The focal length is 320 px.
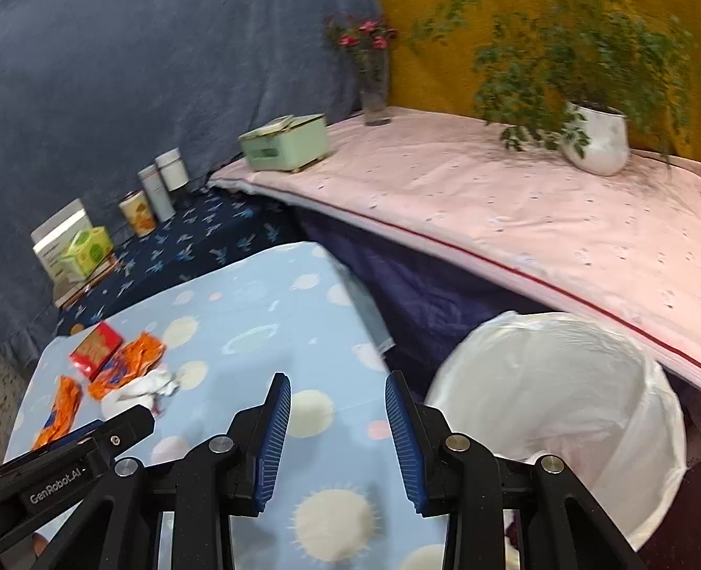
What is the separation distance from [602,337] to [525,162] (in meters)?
0.45

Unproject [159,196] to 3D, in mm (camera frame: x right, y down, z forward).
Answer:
(-603, -289, 875)

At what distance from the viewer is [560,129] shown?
488 millimetres

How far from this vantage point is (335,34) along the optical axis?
2.908ft

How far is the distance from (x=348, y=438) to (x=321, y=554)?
0.10 m

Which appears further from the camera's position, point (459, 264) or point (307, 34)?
point (307, 34)

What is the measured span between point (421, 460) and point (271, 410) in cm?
4.8

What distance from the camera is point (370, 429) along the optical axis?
252 millimetres

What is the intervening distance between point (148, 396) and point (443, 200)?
473mm

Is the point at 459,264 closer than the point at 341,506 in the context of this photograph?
No

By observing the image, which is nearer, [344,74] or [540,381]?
[540,381]

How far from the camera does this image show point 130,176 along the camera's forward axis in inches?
31.93

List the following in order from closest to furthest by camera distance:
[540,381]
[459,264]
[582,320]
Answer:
[582,320] < [540,381] < [459,264]

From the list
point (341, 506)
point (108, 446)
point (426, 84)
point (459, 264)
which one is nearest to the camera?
point (108, 446)

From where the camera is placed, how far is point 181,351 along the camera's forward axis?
1.223 feet

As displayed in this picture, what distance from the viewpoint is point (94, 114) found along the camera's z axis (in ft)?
2.07

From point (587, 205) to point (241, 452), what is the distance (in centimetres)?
55.5

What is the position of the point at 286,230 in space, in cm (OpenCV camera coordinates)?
(-17.6, -15.2, 87.5)

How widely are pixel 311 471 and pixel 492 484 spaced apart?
210 millimetres

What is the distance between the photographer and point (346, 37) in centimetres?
81.2

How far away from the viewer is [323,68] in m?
1.00

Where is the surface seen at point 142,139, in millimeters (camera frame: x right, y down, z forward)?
(-637, -467, 785)

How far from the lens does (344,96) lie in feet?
3.67
